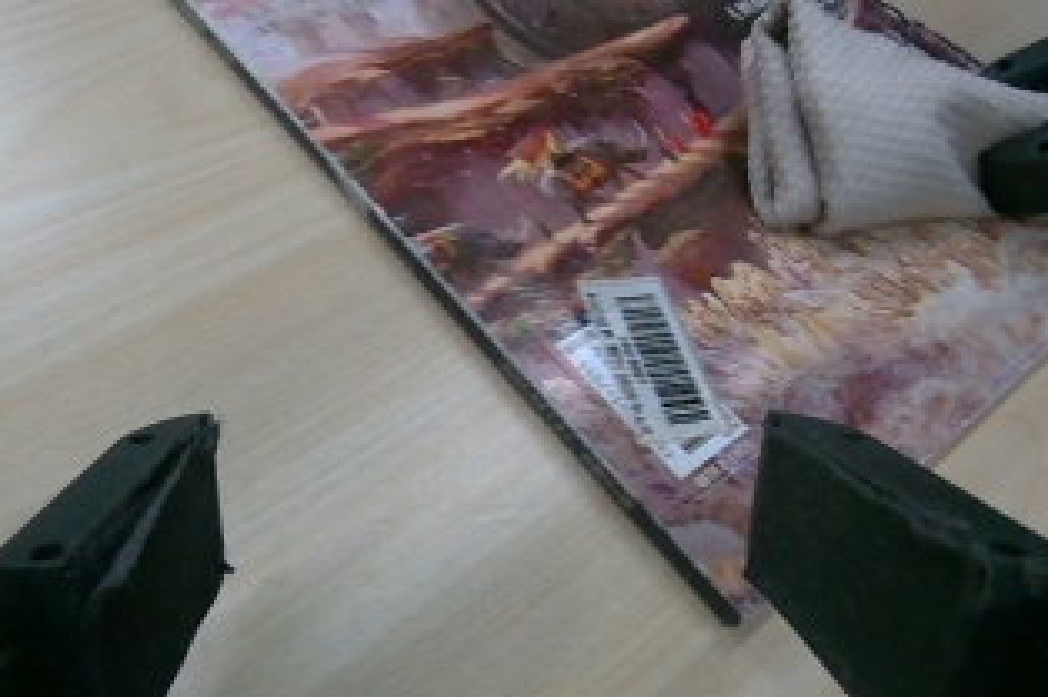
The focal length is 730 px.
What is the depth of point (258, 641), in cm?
11.9
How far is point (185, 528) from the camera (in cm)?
8.1
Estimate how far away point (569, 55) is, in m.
0.20
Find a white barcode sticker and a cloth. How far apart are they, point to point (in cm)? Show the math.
White barcode sticker: at (672, 408), depth ~ 14.0 cm
Cloth: at (876, 121), depth ~ 15.4 cm
Difference across the image ~ 7.9 cm
Depth difference = 15.4 - 14.0 = 1.4 cm
Distance = sqrt(difference across the image**2 + depth difference**2) = sqrt(7.9**2 + 1.4**2) = 8.0 cm
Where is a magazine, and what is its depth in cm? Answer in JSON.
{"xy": [522, 125], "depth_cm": 18.1}
